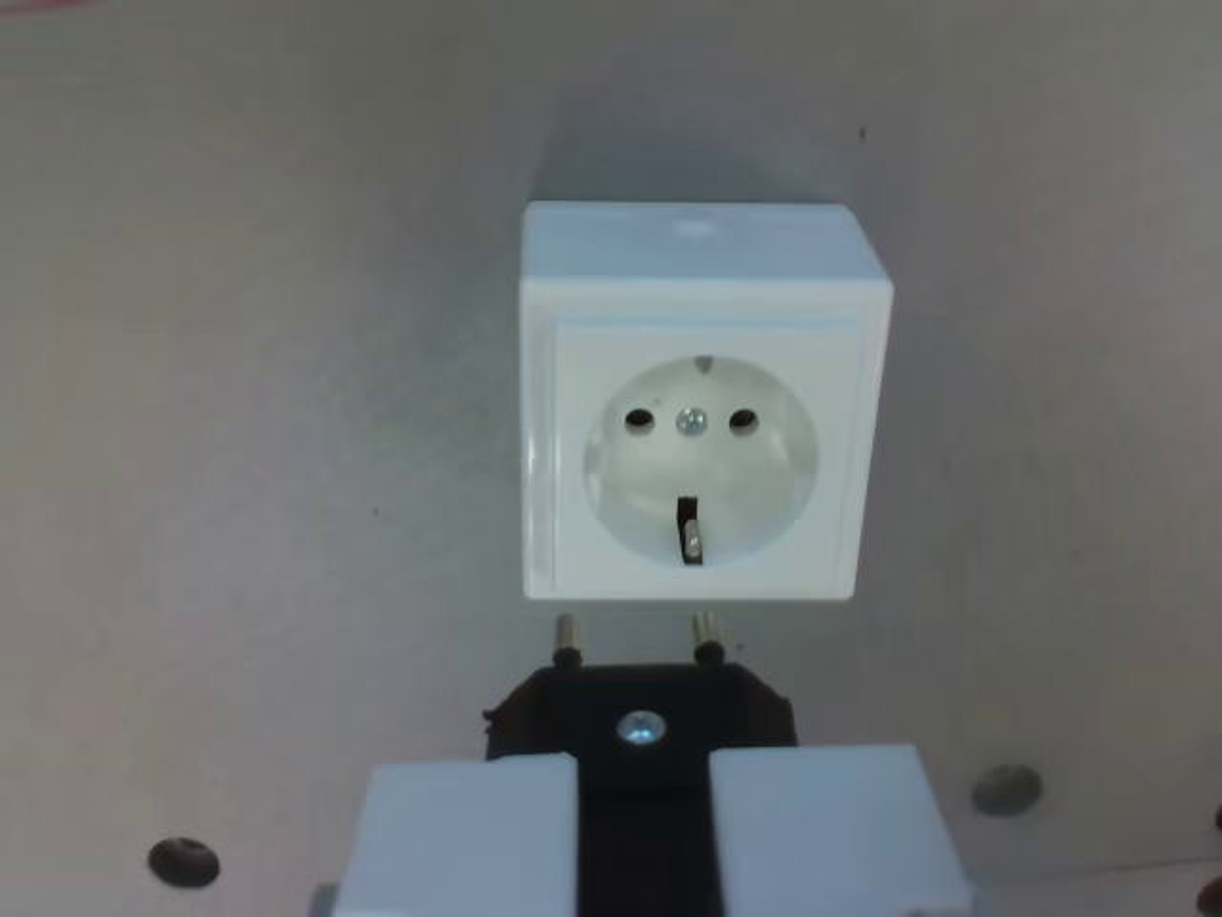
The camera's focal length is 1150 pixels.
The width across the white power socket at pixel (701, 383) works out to 6 cm.
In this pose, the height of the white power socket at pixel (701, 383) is 5 cm.
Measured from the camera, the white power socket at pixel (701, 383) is 20 cm away.
